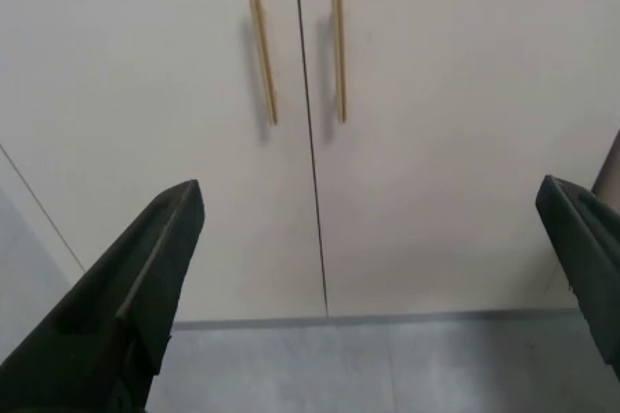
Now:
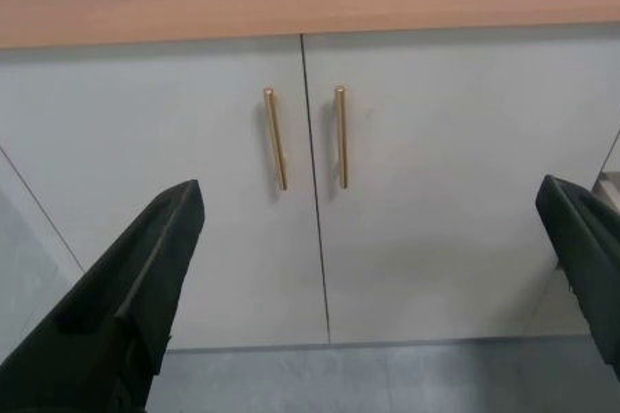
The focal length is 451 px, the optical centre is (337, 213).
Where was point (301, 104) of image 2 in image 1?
[293, 18]
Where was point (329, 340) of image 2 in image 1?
[326, 313]
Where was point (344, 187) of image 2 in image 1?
[342, 122]
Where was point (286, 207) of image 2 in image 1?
[278, 151]
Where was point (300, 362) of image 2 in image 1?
[296, 340]
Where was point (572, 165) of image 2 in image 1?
[597, 101]
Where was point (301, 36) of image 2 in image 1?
out of view
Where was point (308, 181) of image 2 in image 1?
[302, 118]
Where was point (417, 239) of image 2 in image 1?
[423, 192]
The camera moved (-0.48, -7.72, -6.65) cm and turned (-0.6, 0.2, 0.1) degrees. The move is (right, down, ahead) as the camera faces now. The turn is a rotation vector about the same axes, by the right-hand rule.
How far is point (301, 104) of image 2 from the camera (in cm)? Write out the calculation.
Match in image 1: (293, 18)
Lens distortion: small
With the camera's turn undone = (293, 18) rotated by (0.6, -0.2, -0.1) degrees = (291, 12)
Disparity in y = 12 - 104 = -92 px
Pixels from centre = 12 - 213 = -201 px
Depth = (focal length * move down - pixels from centre * move ahead) / disparity = (451 * (-7.72) - (-201) * (-6.65)) / (-92) = (-3481.72 - 1336.65) / (-92) = -4818.37 / (-92) = 52.4 cm
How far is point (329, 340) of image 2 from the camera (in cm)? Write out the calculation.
Match in image 1: (326, 313)
Lens distortion: small
With the camera's turn undone = (326, 313) rotated by (0.6, -0.2, -0.1) degrees = (325, 308)
Disparity in y = 308 - 340 = -32 px
Pixels from centre = 308 - 213 = 95 px
Depth = (focal length * move down - pixels from centre * move ahead) / disparity = (451 * (-7.72) - 95 * (-6.65)) / (-32) = (-3481.72 - (-631.75)) / (-32) = -2849.97 / (-32) = 89.1 cm
